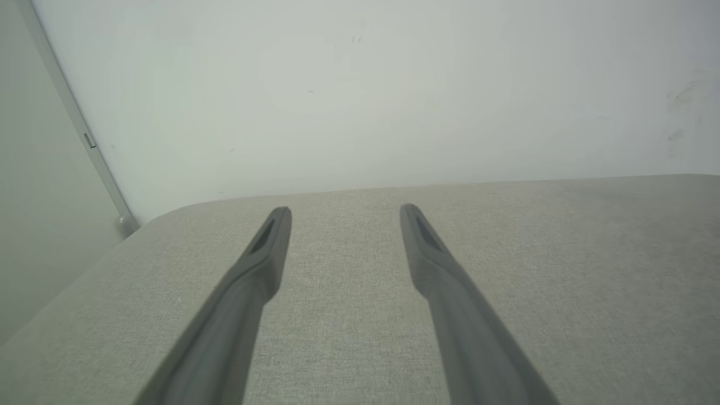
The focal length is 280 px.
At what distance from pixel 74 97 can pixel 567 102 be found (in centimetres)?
112.7

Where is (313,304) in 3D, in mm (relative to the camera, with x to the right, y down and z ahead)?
(-45, 105, 261)

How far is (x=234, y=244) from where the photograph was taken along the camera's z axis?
1.184ft

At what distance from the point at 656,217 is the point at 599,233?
102 millimetres

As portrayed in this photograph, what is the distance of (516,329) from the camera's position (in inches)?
8.69

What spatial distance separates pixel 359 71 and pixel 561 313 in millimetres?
526

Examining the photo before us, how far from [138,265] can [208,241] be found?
0.087 metres

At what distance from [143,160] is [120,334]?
22.75 inches

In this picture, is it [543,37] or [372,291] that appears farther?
[543,37]

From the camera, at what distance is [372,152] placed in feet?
2.128

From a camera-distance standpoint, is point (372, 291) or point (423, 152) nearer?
point (372, 291)

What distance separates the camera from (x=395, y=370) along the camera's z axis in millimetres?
203

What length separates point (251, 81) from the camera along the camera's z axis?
1.923 feet

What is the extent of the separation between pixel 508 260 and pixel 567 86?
0.504 metres

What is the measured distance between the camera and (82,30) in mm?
541

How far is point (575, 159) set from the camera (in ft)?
2.115

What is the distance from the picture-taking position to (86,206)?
63.3cm

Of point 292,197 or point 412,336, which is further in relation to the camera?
point 292,197

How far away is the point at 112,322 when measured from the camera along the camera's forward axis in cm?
26.2

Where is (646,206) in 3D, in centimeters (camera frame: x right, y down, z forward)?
(39.9, 1.7, 36.3)

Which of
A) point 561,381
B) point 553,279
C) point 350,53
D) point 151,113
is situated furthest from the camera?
point 151,113

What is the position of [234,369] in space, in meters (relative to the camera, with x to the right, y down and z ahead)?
(-0.029, 0.040, 0.061)

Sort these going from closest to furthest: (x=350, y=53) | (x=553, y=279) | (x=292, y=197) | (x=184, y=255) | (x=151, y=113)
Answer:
(x=553, y=279) < (x=184, y=255) < (x=292, y=197) < (x=350, y=53) < (x=151, y=113)
